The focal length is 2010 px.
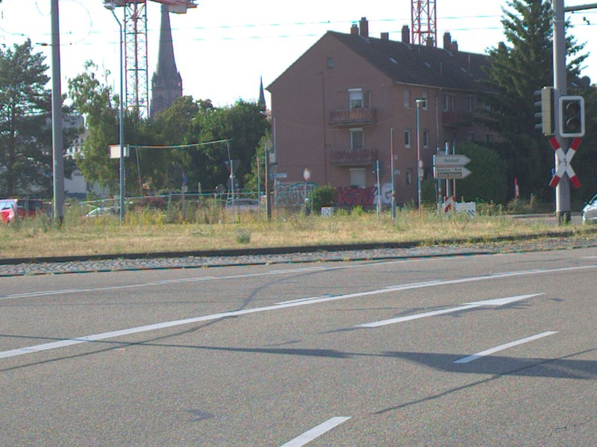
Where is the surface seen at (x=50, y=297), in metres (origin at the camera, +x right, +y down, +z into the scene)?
(-3.06, 0.90, 24.84)

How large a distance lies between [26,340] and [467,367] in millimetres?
4846

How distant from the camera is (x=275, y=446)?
11474 millimetres

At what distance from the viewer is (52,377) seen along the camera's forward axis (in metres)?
15.6

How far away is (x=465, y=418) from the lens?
12.7 metres

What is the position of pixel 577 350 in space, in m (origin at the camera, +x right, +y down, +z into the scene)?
(2.44, 1.11, 17.48)

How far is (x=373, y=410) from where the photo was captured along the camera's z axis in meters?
13.3

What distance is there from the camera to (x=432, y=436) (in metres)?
11.9

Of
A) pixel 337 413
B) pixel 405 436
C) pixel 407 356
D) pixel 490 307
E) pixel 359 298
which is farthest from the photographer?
pixel 359 298

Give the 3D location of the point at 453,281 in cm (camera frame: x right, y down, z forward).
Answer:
(210, 78, 2706)

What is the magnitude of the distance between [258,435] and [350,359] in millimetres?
4870

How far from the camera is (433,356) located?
1707cm

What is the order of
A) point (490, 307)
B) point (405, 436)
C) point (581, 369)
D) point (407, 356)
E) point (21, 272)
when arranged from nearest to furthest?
point (405, 436) → point (581, 369) → point (407, 356) → point (490, 307) → point (21, 272)

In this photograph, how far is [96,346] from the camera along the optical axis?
1836cm

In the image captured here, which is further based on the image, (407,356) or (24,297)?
(24,297)

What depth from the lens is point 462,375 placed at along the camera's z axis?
1548 cm

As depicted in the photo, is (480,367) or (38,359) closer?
(480,367)

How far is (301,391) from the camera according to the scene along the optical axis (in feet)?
47.8

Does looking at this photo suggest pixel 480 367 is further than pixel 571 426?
Yes

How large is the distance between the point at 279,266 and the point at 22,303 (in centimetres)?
792

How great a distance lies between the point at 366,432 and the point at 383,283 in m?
14.6

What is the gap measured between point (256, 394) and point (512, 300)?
375 inches

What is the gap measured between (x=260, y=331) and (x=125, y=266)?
11.4 m
